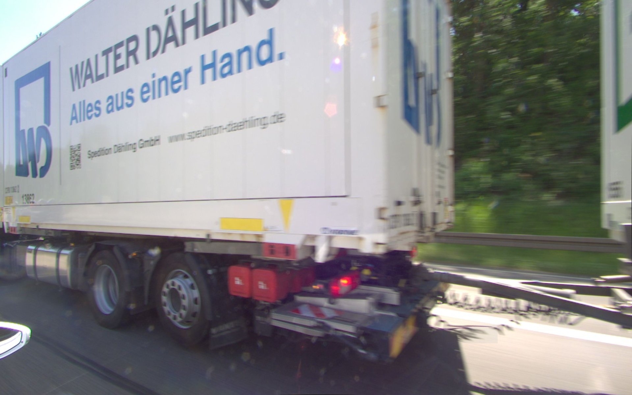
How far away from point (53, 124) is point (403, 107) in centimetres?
516

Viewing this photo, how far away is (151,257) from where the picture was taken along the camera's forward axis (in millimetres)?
3506

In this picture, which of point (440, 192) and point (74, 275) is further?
point (74, 275)

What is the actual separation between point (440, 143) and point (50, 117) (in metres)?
5.57

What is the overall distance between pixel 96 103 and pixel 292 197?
319cm

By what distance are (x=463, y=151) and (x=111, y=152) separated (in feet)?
12.5

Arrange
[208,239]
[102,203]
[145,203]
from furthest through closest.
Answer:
[102,203] → [145,203] → [208,239]

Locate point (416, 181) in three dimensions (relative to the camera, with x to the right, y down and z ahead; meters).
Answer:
(0.61, -0.13, 1.98)

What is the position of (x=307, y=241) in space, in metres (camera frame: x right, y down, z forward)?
(-0.07, 0.27, 2.43)

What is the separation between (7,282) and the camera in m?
6.38

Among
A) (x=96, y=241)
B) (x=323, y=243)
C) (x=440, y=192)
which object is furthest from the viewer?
(x=96, y=241)

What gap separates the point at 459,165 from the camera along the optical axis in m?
2.01

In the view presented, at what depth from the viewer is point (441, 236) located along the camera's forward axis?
1.90 meters

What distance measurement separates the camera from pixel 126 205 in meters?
3.65

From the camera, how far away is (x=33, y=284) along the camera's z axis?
627 centimetres

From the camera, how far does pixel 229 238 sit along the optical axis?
9.46 ft

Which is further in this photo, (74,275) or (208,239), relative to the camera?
(74,275)

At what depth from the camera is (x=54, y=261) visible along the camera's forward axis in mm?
4901

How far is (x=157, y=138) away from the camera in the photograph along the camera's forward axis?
334 centimetres

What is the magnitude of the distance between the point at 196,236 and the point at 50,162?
11.0ft

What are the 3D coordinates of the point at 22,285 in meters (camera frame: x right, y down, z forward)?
(-5.61, 1.51, 6.17)

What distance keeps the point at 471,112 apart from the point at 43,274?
626 centimetres
